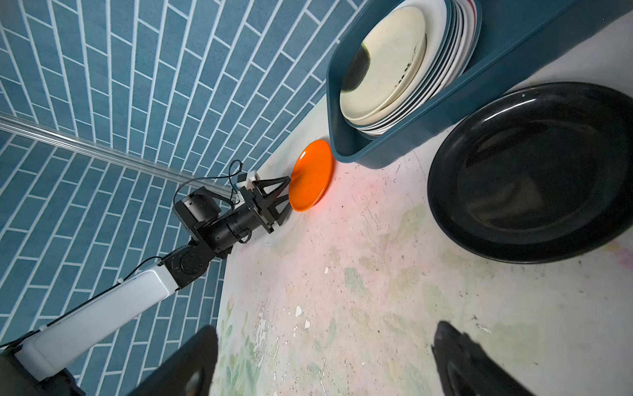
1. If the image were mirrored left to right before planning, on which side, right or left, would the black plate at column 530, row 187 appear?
left
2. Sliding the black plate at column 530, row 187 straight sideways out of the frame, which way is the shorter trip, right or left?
right
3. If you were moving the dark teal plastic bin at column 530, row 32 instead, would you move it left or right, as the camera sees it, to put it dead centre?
left
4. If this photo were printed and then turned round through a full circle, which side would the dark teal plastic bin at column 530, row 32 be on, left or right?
right
